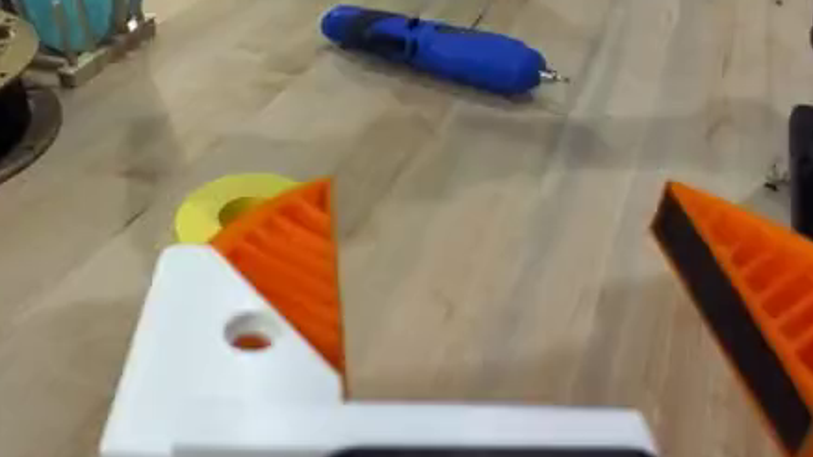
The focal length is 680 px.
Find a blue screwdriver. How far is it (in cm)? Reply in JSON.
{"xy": [487, 60], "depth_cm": 54.6}
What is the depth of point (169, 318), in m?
0.136
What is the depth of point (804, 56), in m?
0.620
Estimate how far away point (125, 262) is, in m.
0.412
